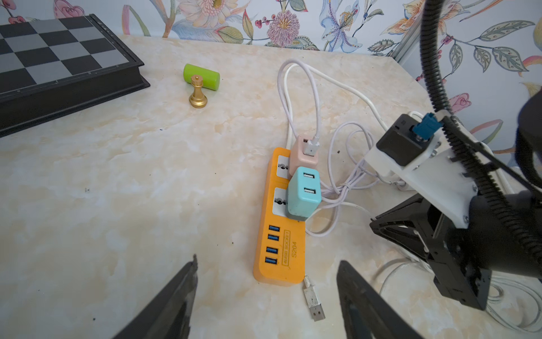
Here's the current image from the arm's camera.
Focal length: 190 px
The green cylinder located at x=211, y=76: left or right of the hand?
The answer is left.

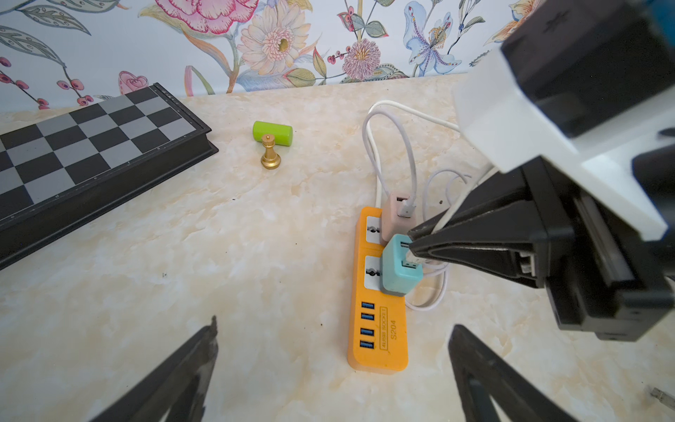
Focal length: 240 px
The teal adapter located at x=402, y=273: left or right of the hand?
The answer is right.

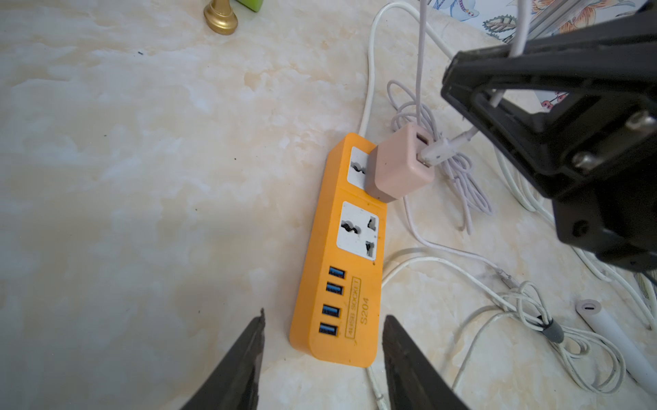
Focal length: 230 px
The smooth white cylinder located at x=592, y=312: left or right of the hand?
The answer is right.

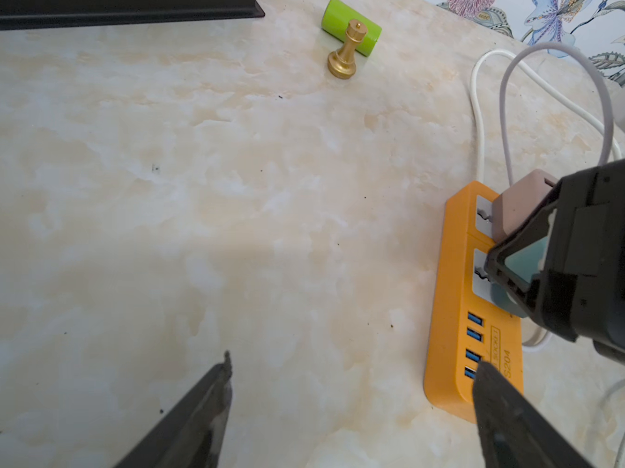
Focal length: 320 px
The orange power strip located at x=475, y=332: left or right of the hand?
The answer is right.

